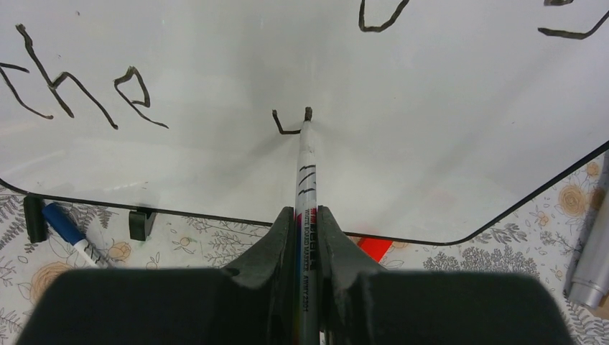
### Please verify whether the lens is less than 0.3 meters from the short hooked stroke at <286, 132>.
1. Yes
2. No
1. Yes

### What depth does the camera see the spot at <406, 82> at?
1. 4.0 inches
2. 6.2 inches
2. 6.2 inches

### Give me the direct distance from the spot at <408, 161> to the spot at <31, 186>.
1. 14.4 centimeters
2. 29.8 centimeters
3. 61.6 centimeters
2. 29.8 centimeters

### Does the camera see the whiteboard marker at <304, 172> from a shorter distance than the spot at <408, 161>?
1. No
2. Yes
2. Yes

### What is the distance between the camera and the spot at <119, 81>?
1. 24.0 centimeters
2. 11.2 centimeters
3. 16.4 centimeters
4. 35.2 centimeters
3. 16.4 centimeters

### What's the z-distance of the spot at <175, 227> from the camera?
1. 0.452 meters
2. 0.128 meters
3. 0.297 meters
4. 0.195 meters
3. 0.297 meters

